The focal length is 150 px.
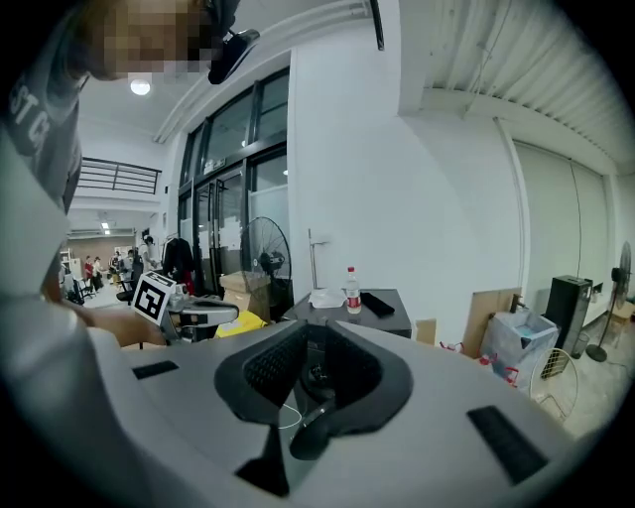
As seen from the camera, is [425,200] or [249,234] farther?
[249,234]

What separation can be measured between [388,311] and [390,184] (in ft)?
3.239

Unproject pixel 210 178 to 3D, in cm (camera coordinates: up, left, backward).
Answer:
(141.8, 210.1, -238.2)

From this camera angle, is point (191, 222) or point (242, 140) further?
point (191, 222)

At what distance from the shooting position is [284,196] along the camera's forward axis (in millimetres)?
1844

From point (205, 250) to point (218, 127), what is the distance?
9.250 feet

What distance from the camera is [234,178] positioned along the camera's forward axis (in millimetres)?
2174

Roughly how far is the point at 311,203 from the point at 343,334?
1376mm

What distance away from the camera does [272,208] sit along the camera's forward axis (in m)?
1.929

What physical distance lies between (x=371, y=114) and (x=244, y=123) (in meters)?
2.421

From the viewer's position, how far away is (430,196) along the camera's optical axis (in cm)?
101.1

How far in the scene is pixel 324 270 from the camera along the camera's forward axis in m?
1.369

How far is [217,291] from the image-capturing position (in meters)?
2.433

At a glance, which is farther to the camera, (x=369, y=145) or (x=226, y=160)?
(x=226, y=160)

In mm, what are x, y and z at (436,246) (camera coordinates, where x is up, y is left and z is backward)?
(37, -929, -1028)

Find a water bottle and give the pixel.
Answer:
[352,291]

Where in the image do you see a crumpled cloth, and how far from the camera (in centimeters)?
[324,297], 78.3 centimeters

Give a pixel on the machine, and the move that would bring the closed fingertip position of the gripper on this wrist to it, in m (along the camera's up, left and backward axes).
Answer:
(347,316), offset (-0.251, -0.140, -0.563)

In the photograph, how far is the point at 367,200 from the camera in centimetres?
119.0

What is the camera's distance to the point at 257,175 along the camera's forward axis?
206.7cm
